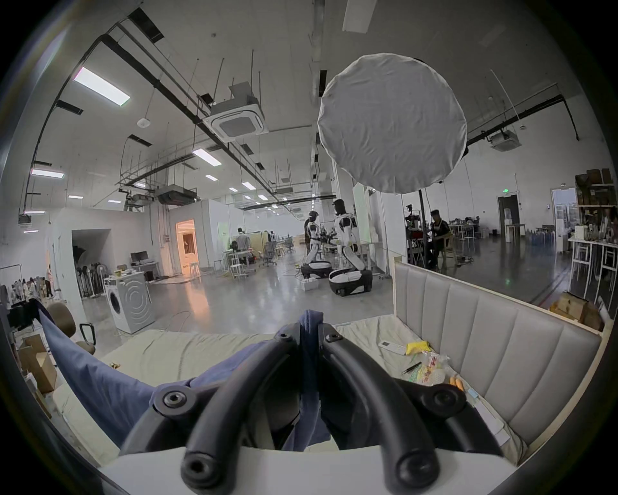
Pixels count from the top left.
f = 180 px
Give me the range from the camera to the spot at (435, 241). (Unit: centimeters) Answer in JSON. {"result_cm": 346.6}
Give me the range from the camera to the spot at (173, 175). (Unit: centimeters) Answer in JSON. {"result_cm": 598.6}
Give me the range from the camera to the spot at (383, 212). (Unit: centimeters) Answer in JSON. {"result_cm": 327.8}
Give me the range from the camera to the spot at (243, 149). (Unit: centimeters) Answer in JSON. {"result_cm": 682.2}
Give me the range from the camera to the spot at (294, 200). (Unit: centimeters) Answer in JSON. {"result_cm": 768.6}
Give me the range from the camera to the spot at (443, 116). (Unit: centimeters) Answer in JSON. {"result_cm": 56.3}
